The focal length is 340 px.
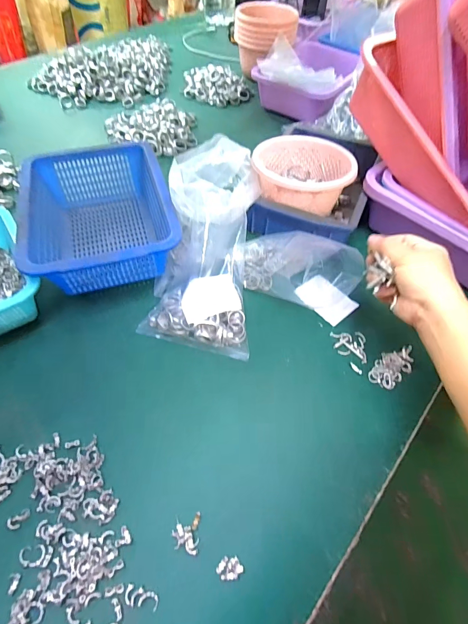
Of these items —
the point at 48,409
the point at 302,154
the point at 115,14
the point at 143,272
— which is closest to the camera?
the point at 48,409

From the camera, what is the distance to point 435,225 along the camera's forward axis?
44.3 centimetres

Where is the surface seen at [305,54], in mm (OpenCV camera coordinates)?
(182, -661, 866)

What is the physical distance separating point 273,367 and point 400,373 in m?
0.15

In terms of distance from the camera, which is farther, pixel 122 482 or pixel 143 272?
pixel 143 272

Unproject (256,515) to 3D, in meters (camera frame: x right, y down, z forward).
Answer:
(0.021, 0.191, 0.316)

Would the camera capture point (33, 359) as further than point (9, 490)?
Yes

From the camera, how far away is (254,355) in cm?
41.7

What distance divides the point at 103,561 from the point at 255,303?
321mm

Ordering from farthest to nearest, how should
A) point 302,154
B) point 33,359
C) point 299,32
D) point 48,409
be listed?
point 299,32, point 302,154, point 33,359, point 48,409

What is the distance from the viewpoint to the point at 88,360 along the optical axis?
402 millimetres

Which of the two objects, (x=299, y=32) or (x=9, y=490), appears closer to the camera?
(x=9, y=490)

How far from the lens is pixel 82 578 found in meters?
0.29

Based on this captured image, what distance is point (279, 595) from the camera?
28.5 cm

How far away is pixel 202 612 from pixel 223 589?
23 millimetres

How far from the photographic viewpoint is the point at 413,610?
2.702ft

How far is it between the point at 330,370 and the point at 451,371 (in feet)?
0.43

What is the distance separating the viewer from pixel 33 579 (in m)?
0.29

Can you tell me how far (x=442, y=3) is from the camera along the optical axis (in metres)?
0.34

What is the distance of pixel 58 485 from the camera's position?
12.91 inches

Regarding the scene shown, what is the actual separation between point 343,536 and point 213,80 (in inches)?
36.18

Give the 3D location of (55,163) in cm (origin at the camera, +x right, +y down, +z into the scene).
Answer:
(-27.5, -22.9, 52.1)

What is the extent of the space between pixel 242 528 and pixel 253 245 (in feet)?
1.21
